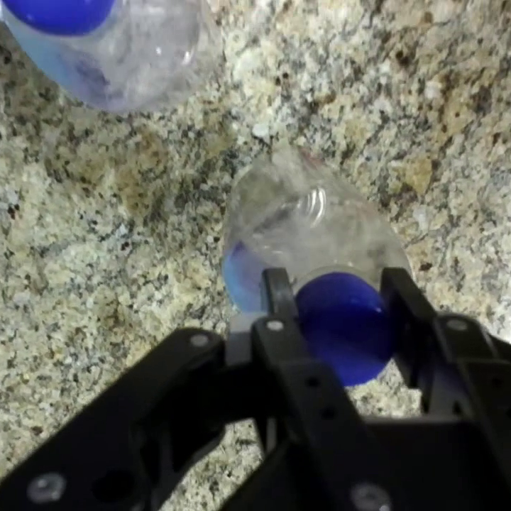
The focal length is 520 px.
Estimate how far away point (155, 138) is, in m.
0.326
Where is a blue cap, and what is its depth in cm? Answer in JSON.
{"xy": [344, 318], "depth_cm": 14.3}
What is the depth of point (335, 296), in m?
0.144
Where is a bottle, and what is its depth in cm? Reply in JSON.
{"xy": [130, 52], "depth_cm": 17.6}
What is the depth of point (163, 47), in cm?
18.6
